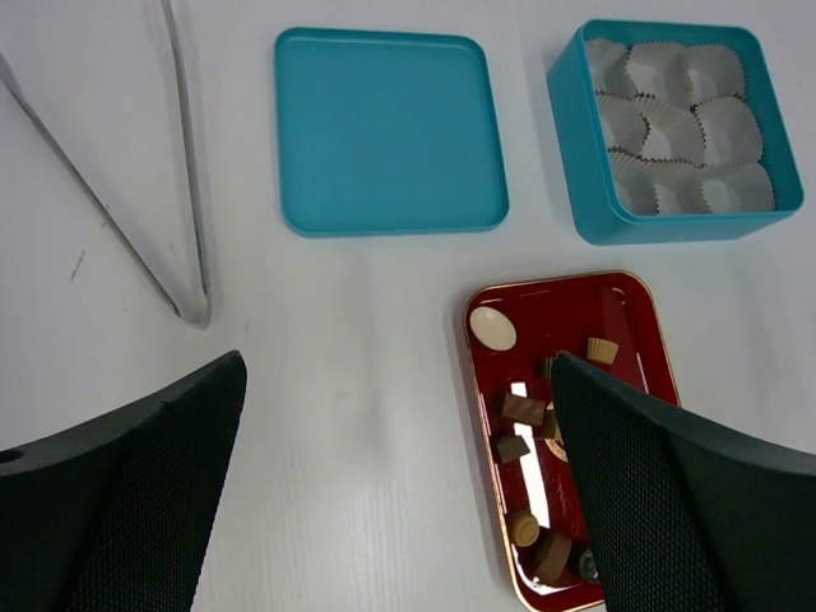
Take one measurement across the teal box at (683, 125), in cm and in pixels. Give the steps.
Real size ≈ 20.1 cm
Edges: (560, 149), (778, 107)
Size in pixels = √((778 - 560)² + (149 - 107)²) = 222 px
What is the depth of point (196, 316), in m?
0.360
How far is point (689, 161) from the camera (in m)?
0.442
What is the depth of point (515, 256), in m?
0.419
